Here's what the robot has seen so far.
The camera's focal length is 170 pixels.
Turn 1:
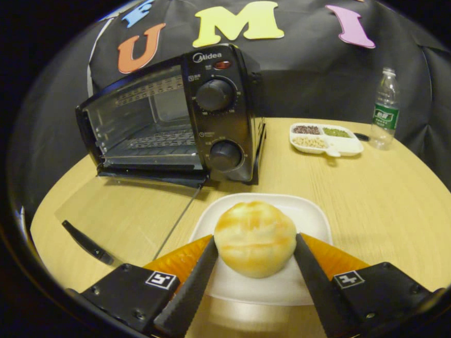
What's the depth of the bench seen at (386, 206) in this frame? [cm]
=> The camera depth at the bench seen at (386, 206) is 15.2 cm.
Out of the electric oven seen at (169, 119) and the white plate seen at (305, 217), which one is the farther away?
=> Depth comparison of the electric oven seen at (169, 119) and the white plate seen at (305, 217): the farther is the electric oven.
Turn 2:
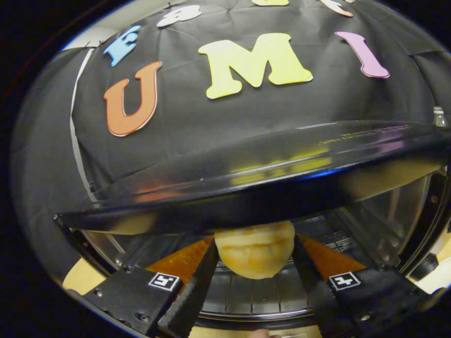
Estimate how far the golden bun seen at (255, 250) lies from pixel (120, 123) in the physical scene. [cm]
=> Between pixel (120, 123) and the golden bun seen at (255, 250), the distance is 67.3 cm.
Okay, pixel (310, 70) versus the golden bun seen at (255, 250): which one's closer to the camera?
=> Of pixel (310, 70) and the golden bun seen at (255, 250), the one in front from the camera's view is the golden bun seen at (255, 250).
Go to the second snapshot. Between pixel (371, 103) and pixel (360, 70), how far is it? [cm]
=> The Euclidean distance from pixel (360, 70) to pixel (371, 103) measures 15.6 cm.
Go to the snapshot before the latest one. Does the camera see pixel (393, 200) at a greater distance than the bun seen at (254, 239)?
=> yes
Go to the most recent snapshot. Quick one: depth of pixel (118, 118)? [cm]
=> From the look of it, pixel (118, 118) is 53.2 cm from the camera.
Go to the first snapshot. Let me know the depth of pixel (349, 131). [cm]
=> Pixel (349, 131) is at a depth of 33.2 cm.
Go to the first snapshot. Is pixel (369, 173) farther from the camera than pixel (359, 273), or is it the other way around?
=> When pixel (369, 173) and pixel (359, 273) are compared by camera distance, the farther is pixel (369, 173).
